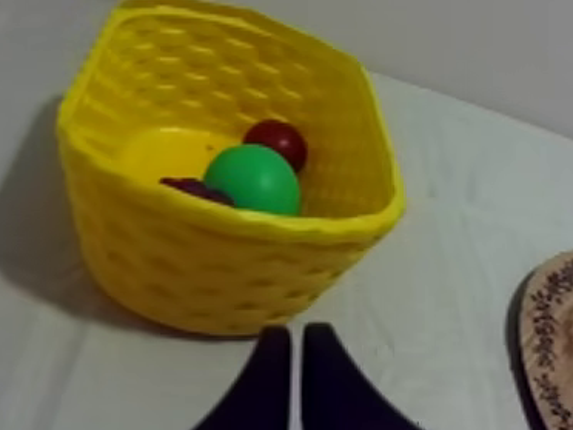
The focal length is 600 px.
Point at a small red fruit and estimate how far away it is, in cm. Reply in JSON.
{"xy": [274, 130], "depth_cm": 42.3}
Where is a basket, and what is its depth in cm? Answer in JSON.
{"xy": [199, 70], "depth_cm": 43.2}
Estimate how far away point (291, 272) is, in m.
0.270
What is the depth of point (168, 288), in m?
0.283
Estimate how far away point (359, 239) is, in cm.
26.5
